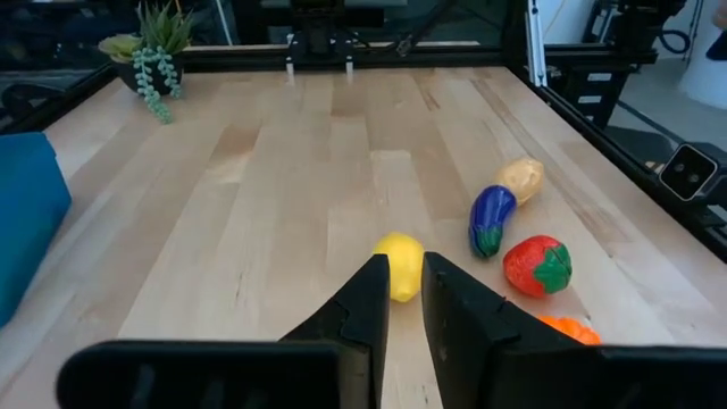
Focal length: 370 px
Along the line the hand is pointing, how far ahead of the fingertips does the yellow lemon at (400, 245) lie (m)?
0.137 meters

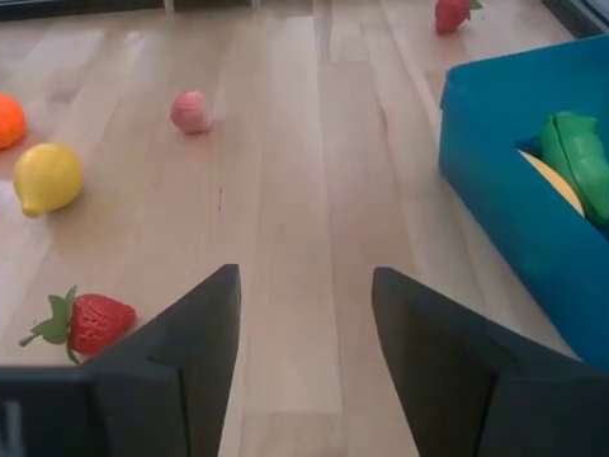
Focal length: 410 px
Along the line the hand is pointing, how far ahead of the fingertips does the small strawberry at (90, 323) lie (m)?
0.085 meters

